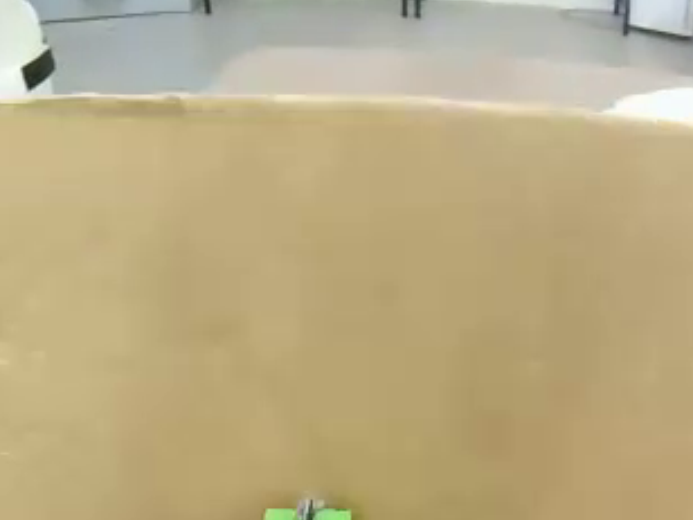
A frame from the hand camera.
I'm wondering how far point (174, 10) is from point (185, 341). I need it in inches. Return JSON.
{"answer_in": 164.2}
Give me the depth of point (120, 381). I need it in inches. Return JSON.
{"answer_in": 5.6}
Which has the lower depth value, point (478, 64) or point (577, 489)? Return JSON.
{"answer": "point (577, 489)"}
